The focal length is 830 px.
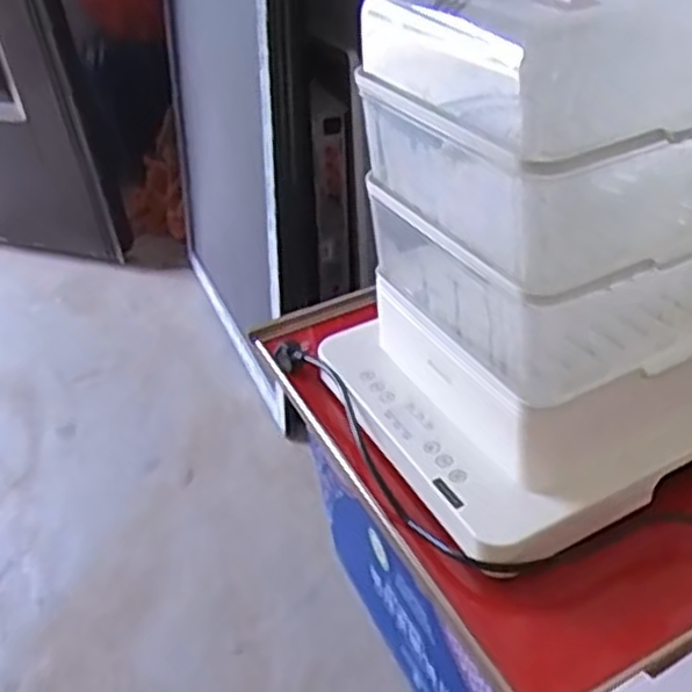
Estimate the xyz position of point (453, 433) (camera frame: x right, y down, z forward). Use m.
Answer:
(0.089, 0.072, 0.686)

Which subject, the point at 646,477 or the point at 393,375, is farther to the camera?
the point at 393,375

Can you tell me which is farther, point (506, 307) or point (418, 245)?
point (418, 245)

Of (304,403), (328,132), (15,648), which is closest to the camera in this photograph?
(304,403)

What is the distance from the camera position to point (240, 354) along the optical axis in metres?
1.676

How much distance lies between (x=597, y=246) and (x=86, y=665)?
0.852 meters

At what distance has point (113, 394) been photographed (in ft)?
5.131

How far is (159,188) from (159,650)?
1297 millimetres

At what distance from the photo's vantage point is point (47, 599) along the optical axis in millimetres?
1209

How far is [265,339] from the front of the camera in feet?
3.041

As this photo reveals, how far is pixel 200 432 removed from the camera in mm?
1426

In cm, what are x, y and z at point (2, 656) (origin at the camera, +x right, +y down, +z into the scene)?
(-42.2, 38.2, 110.5)

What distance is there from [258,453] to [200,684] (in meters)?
0.396

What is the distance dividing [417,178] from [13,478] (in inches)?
40.40

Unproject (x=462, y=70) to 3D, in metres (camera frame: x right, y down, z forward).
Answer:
(0.096, -0.228, 0.666)

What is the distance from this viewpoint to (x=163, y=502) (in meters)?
1.299

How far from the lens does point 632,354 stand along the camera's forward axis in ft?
2.108

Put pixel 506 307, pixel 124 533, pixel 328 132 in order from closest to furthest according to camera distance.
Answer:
pixel 506 307
pixel 124 533
pixel 328 132

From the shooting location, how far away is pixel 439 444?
2.250 feet

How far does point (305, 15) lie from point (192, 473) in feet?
2.462

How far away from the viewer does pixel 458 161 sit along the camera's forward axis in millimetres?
580

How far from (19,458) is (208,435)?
1.043 ft

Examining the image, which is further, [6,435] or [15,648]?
[6,435]
